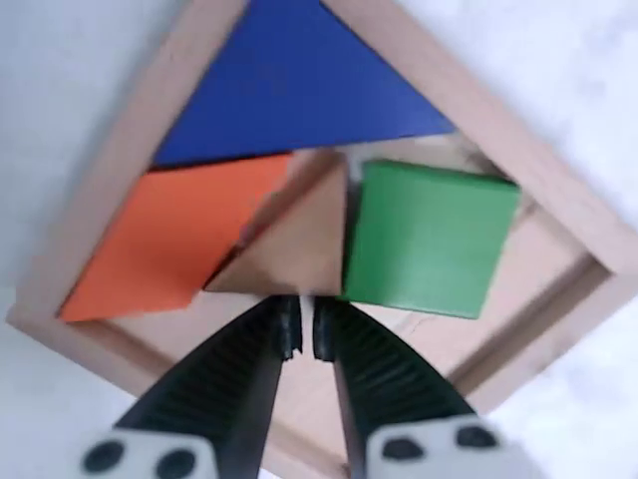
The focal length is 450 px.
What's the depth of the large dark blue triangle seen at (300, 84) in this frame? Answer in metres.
Somewhere near 0.097 metres.
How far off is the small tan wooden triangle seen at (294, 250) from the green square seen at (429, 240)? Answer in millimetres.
roughly 34 millimetres
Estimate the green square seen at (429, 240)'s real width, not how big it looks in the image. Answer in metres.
Somewhere near 0.040 metres.
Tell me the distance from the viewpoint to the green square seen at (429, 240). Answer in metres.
Depth: 0.113 metres.
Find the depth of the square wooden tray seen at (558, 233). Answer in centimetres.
Close to 11.6 centimetres.
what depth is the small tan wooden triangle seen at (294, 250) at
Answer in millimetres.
Roughly 116 millimetres.
